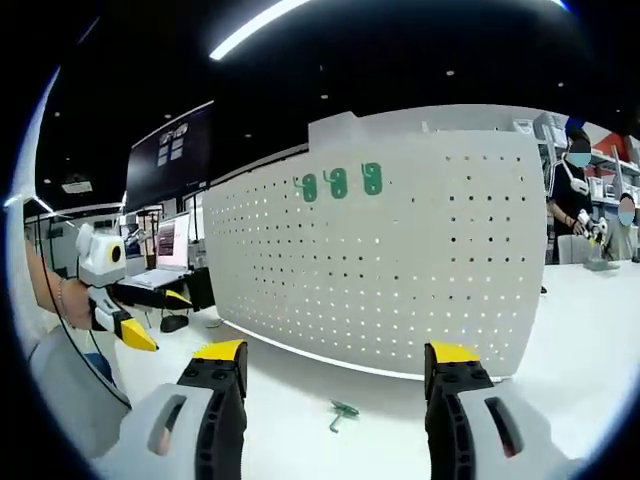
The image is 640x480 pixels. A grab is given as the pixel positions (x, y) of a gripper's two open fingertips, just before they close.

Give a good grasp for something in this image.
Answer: [[318, 401], [371, 418]]

